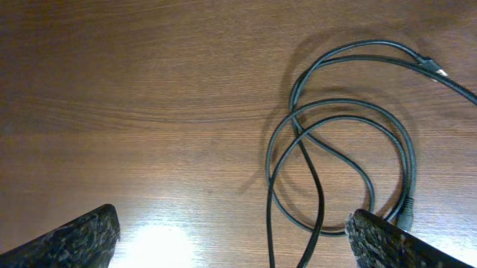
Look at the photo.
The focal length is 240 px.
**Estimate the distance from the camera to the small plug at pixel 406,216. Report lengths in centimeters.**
about 27.9 centimetres

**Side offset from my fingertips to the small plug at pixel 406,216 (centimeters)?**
19.6 centimetres right

